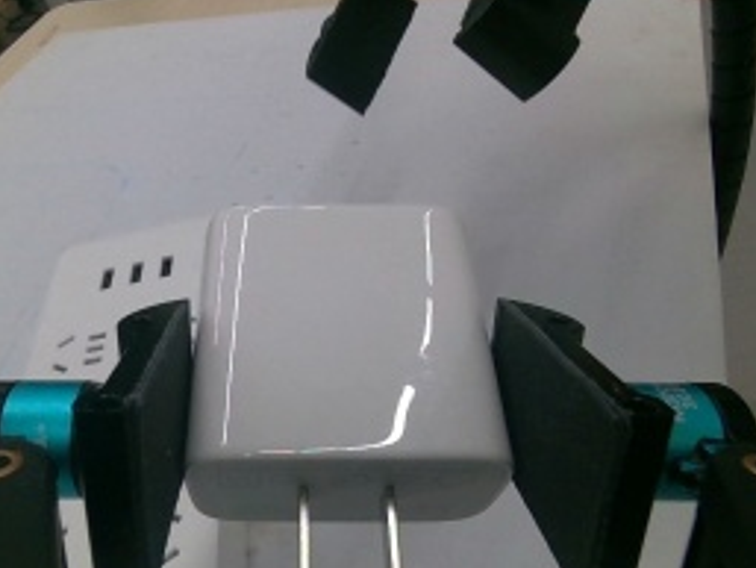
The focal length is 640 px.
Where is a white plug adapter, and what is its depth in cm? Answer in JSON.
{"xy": [348, 404], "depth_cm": 8.2}
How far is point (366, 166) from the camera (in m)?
0.338
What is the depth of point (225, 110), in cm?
41.1
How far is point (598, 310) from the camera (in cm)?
24.7
